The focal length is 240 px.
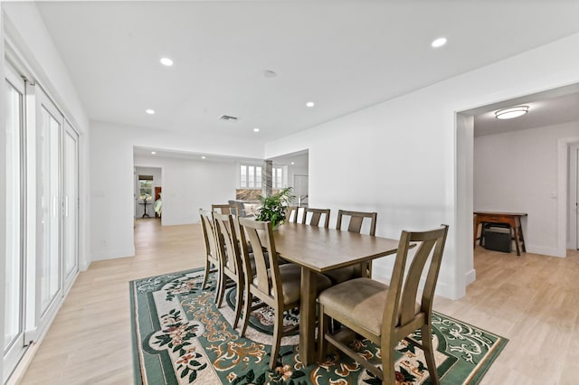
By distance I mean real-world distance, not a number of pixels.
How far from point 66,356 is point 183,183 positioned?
7.22m

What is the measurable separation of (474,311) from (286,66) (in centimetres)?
313

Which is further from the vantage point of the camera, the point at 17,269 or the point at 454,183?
the point at 454,183

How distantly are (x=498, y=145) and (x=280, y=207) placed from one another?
5.49 meters

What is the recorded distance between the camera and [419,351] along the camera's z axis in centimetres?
174

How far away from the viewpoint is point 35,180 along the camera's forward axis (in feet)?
6.12

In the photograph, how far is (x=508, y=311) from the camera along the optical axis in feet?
7.71

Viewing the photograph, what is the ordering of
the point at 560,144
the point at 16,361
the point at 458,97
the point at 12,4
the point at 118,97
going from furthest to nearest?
the point at 560,144 > the point at 118,97 > the point at 458,97 > the point at 16,361 > the point at 12,4

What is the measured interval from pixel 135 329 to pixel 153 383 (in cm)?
77

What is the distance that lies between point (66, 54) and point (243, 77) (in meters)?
1.63

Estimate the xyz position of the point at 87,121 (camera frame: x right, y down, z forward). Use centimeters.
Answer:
(-335, -118, 390)

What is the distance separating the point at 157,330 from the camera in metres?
2.01

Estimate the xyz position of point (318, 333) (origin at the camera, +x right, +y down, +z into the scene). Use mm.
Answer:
(201, 964, 1610)

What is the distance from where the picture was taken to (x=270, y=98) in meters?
3.30

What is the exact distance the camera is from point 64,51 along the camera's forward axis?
2.14 m

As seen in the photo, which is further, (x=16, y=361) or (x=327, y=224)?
(x=327, y=224)

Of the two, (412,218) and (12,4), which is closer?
(12,4)

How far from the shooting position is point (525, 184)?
4.84m

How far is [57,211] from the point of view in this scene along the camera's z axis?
8.18 ft

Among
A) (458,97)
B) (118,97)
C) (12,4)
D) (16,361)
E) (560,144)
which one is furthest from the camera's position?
(560,144)

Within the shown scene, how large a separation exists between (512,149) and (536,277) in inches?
118

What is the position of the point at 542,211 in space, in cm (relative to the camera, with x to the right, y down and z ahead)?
(498, 38, 463)

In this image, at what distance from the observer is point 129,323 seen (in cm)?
215
